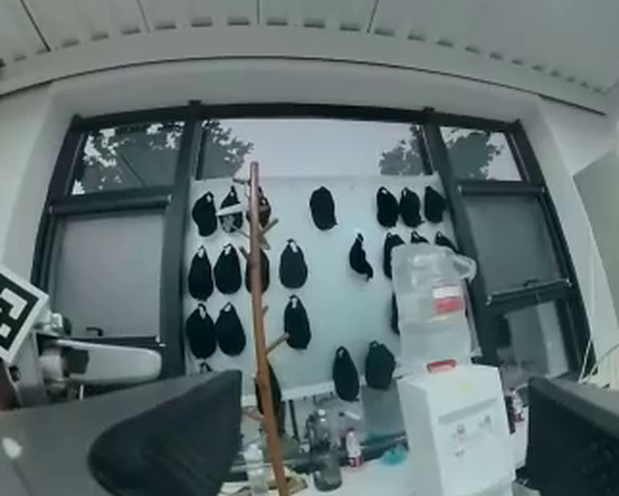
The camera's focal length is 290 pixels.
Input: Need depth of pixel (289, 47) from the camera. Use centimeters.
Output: Approximately 163.8 cm.
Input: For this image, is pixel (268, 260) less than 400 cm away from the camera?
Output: yes
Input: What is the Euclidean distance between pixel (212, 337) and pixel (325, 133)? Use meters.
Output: Somewhere around 1.463 m.
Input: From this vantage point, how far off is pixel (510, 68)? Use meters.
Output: 1.767 m or so.
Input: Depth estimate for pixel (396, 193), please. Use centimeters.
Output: I'd estimate 181.6 cm.
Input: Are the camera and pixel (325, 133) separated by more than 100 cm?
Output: yes
